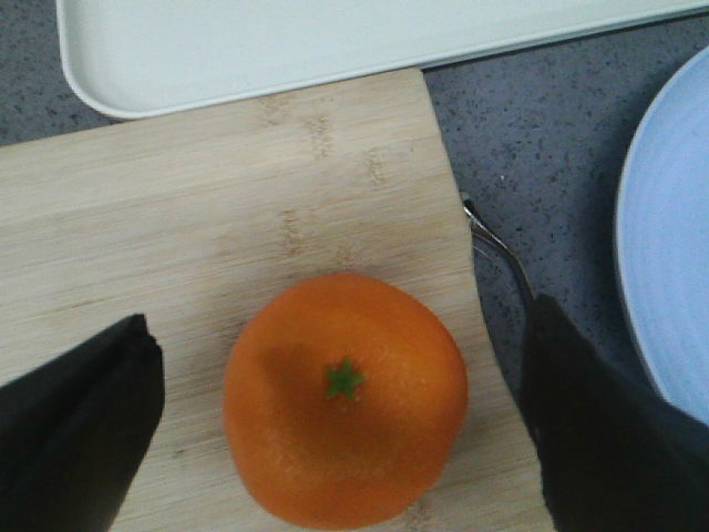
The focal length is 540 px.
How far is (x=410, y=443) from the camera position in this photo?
5.69 inches

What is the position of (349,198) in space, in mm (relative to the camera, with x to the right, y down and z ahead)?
(-2, -17, 220)

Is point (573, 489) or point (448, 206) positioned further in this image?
point (448, 206)

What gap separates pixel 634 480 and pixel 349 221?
6.12 inches

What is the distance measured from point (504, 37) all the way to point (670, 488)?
8.98 inches

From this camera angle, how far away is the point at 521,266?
0.224 m

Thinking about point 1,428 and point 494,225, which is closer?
point 1,428

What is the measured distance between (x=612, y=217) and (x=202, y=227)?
17.4cm

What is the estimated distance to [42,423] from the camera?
0.070 meters

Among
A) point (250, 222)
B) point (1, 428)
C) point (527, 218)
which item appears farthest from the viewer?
point (527, 218)

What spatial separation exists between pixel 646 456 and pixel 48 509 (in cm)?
7.7

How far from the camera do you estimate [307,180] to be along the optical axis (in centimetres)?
22.1

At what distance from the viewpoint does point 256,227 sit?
0.215 m

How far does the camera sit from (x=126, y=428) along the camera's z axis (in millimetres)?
90

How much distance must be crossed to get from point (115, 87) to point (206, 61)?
0.041m

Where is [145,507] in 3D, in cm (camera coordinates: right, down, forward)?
(-7.2, 9.1, 18.7)

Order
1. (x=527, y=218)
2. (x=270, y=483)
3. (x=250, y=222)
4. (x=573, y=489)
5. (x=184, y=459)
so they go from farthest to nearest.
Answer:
(x=527, y=218) > (x=250, y=222) > (x=184, y=459) > (x=270, y=483) > (x=573, y=489)

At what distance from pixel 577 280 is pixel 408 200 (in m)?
0.080

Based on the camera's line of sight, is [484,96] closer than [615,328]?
No

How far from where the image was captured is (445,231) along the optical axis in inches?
8.54

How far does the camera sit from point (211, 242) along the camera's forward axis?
0.213 m

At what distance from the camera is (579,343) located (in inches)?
3.57

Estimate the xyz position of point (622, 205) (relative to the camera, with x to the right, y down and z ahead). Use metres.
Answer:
(0.103, -0.014, 0.212)
